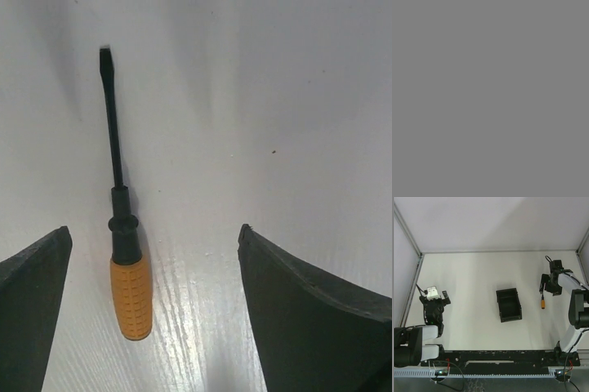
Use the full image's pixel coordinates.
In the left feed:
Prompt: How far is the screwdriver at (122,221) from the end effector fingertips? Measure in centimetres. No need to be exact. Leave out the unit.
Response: 4

